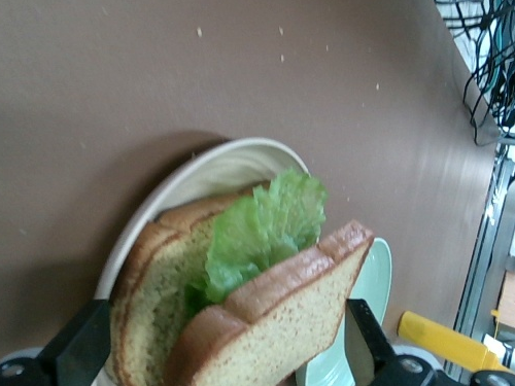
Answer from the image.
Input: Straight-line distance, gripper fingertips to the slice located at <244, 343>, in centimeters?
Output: 2.0cm.
